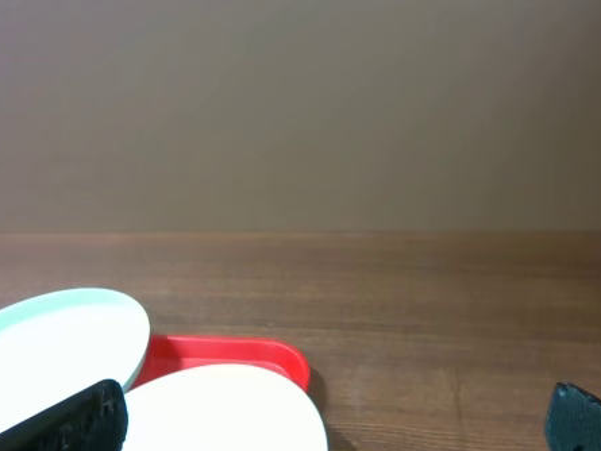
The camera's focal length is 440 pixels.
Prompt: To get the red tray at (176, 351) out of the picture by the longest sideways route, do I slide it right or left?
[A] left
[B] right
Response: [B] right

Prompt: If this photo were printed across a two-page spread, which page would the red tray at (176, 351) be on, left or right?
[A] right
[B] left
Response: [B] left

